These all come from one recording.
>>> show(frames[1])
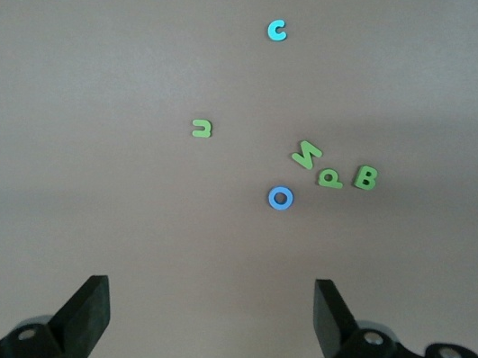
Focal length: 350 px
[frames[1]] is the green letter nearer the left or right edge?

right

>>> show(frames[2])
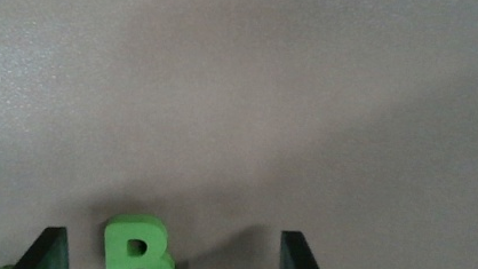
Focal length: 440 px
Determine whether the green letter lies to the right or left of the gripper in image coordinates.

left

